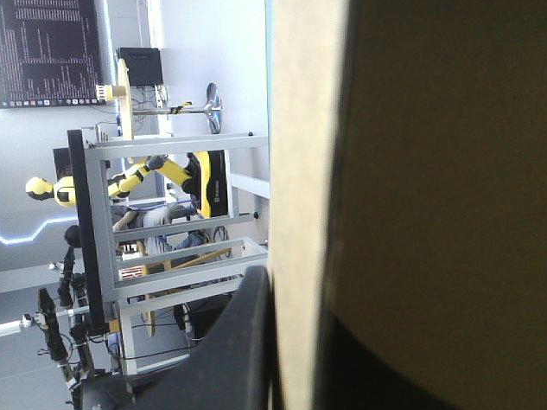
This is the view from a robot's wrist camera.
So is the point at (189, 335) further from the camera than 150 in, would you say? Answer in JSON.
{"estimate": false}
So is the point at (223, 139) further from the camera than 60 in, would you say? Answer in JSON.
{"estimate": true}
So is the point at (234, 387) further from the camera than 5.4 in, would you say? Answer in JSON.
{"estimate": false}
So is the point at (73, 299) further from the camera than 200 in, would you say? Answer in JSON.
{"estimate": false}
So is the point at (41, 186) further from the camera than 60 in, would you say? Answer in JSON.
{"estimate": true}
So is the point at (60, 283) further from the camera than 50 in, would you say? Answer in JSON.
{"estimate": true}
